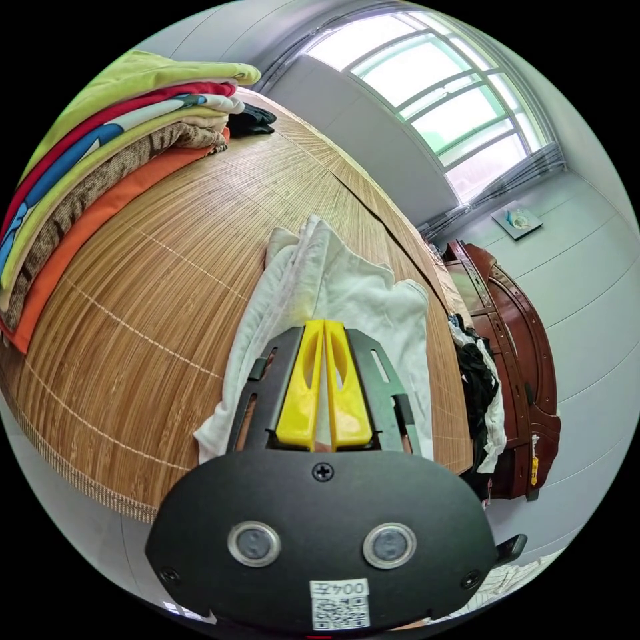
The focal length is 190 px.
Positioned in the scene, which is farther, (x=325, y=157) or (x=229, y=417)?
(x=325, y=157)

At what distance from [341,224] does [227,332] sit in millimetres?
654

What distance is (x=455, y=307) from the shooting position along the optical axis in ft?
7.232

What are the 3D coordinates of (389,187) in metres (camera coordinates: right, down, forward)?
(1.341, -2.744, 2.970)

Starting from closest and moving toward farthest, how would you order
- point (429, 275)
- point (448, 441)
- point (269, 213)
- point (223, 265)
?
point (223, 265) < point (269, 213) < point (448, 441) < point (429, 275)

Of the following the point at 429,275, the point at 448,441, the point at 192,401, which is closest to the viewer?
the point at 192,401

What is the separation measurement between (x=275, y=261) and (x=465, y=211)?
16.337 ft

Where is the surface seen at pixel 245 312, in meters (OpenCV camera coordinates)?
(-0.122, -0.022, 0.284)

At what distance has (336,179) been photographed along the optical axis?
0.958m

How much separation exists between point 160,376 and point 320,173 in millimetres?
1116

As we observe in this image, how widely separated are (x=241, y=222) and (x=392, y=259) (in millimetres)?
874

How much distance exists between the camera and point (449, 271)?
9.641ft

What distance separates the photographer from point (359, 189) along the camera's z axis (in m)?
1.240

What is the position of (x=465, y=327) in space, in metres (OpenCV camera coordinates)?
(1.766, 0.007, 1.926)

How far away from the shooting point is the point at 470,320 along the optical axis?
2127mm

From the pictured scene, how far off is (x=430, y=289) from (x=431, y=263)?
4.000ft

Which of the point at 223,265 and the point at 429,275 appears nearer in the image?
the point at 223,265

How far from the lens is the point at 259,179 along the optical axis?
452mm

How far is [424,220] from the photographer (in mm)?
3557

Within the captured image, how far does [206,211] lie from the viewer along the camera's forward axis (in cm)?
29.6

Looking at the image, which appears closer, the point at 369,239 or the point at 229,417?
the point at 229,417

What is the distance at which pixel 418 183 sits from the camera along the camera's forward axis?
2.851 meters

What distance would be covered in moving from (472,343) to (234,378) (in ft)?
6.542
